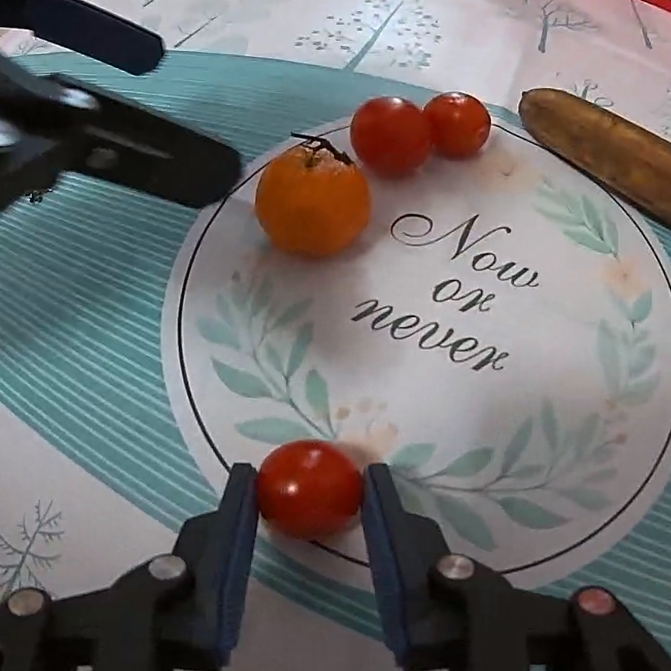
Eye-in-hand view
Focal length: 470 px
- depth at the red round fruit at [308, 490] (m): 0.112
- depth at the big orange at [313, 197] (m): 0.144
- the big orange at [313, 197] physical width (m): 0.038
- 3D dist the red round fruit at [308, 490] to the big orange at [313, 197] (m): 0.089
